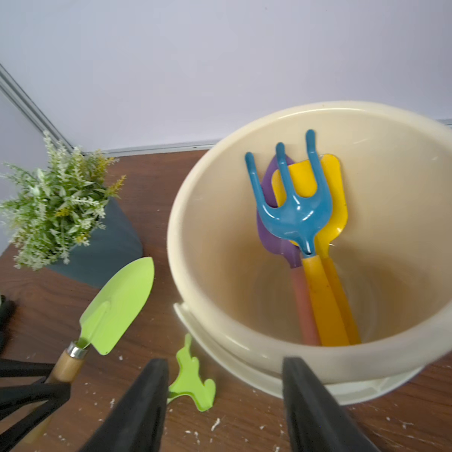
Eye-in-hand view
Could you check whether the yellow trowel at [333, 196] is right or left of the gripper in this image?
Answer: right
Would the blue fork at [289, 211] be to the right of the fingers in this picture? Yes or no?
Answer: yes
